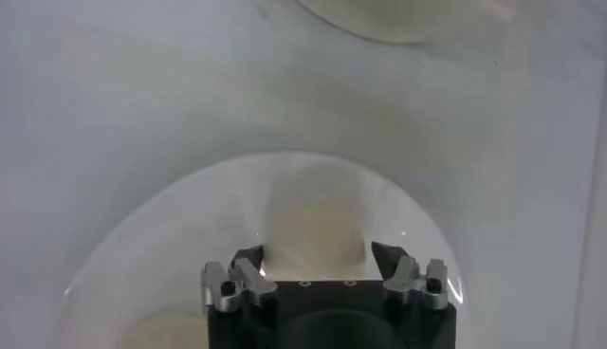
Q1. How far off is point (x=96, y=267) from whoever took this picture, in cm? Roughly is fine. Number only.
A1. 19

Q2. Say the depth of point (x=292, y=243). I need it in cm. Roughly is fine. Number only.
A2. 24

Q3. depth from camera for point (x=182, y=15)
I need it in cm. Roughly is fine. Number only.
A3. 23

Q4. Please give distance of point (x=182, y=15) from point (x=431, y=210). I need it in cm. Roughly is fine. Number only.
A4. 26

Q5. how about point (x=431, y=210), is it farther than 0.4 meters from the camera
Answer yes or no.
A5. no

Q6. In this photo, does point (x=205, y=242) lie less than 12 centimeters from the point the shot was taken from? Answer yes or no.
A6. no

